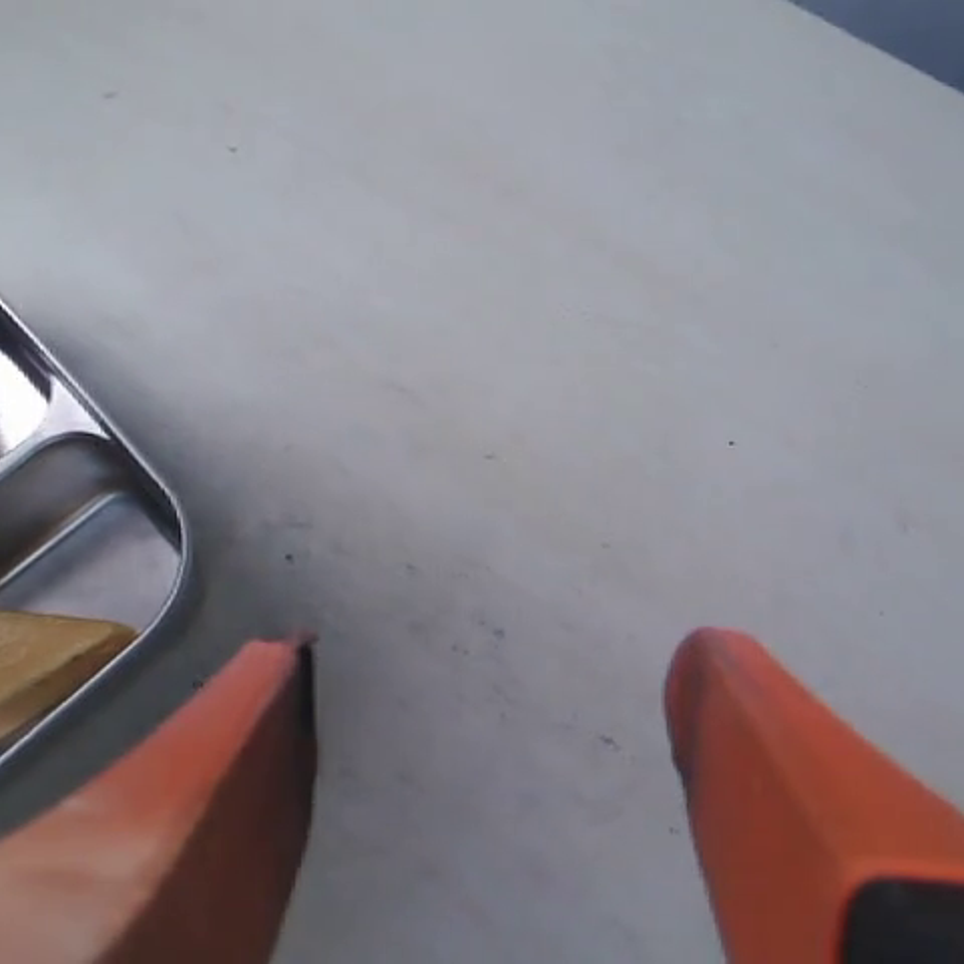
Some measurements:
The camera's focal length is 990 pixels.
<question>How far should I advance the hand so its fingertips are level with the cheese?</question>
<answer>About 7.8 inches.</answer>
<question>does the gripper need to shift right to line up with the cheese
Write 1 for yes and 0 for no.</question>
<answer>0</answer>
